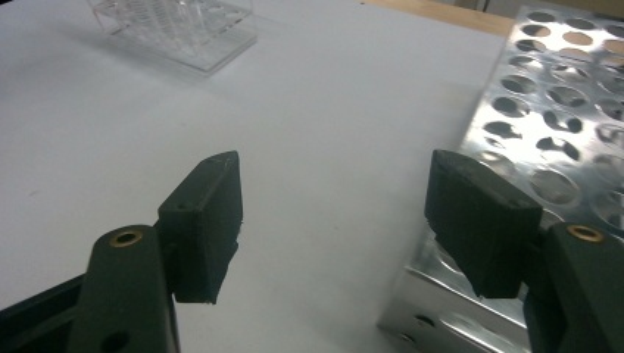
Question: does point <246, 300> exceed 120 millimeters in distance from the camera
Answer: Yes.

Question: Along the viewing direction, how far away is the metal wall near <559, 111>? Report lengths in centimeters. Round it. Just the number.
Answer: 16

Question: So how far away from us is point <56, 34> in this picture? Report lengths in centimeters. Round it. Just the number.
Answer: 36

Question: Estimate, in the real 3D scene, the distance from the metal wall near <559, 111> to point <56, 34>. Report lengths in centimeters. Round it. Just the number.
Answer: 48

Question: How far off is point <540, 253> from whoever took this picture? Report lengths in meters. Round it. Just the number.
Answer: 0.07

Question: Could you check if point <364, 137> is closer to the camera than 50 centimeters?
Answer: Yes.

